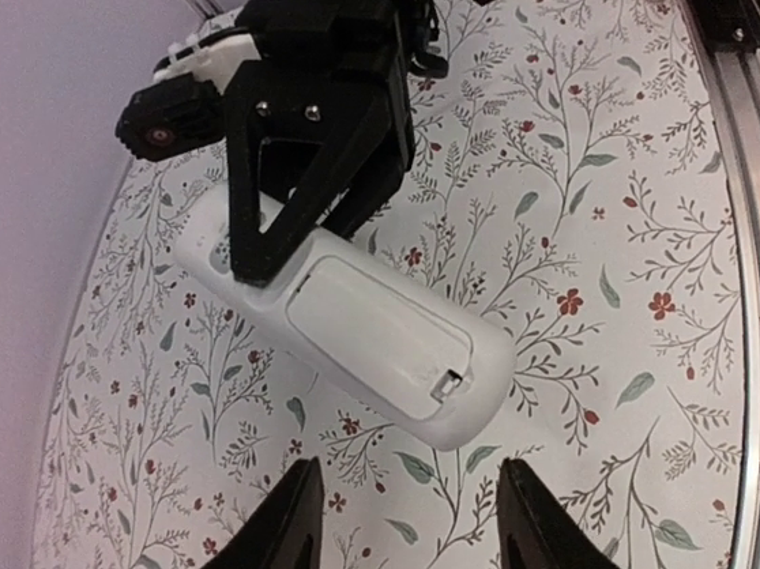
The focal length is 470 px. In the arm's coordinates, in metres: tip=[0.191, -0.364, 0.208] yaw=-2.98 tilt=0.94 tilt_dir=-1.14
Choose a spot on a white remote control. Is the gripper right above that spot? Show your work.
White remote control: pixel (432, 366)
Going straight down, the gripper lands at: (521, 464)
Offset right in the picture: about -0.005 m
Offset up in the picture: about 0.033 m
Picture right, in the arm's axes = (cos(yaw), sin(yaw)) = (cos(-2.98), sin(-2.98)) = (-0.987, -0.161)
Picture up, in the arm's axes = (-sin(yaw), cos(yaw)) = (0.161, -0.987)
Move = offset right * picture right + offset up * picture up = -0.005 * (-0.987, -0.161) + 0.033 * (0.161, -0.987) = (0.010, -0.032) m
Goal = tip + move = (0.191, -0.364) + (0.010, -0.032) = (0.201, -0.396) m
Length of the move = sqrt(0.010^2 + (-0.032)^2) = 0.034 m
Lined up (within 0.02 m)? 0.034 >= 0.02, so no
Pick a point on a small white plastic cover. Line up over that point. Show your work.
Small white plastic cover: pixel (350, 315)
Going straight down, the gripper lands at: (521, 464)
Offset right in the picture: about -0.029 m
Offset up in the picture: about 0.050 m
Picture right, in the arm's axes = (cos(yaw), sin(yaw)) = (cos(-2.98), sin(-2.98)) = (-0.987, -0.161)
Picture up, in the arm's axes = (-sin(yaw), cos(yaw)) = (0.161, -0.987)
Move = offset right * picture right + offset up * picture up = -0.029 * (-0.987, -0.161) + 0.050 * (0.161, -0.987) = (0.037, -0.045) m
Goal = tip + move = (0.191, -0.364) + (0.037, -0.045) = (0.228, -0.409) m
Length of the move = sqrt(0.037^2 + (-0.045)^2) = 0.058 m
Already lined up (within 0.02 m)? 0.058 >= 0.02, so no
